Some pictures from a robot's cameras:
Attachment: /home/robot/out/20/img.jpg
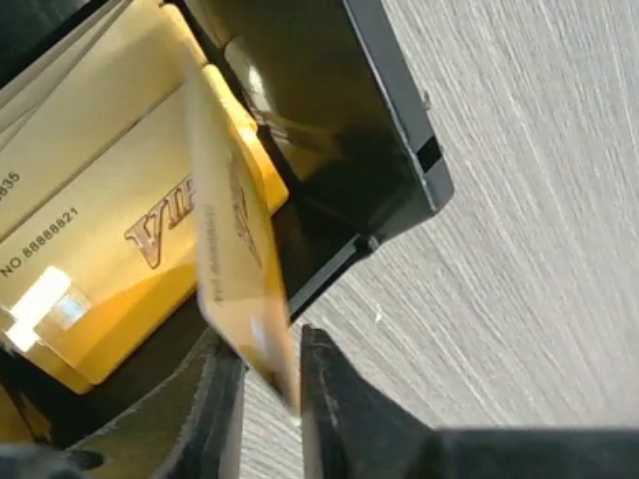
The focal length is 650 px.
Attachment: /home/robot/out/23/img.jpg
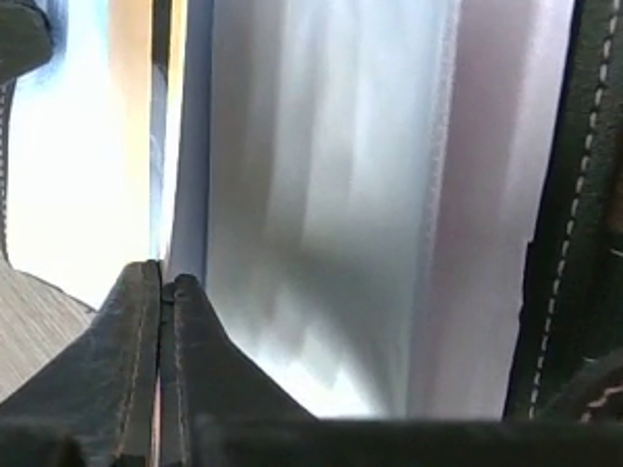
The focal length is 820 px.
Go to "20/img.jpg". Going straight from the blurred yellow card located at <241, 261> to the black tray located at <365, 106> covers 44 millimetres.
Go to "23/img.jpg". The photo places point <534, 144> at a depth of 118 millimetres.
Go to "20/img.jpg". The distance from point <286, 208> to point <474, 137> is 118 millimetres.
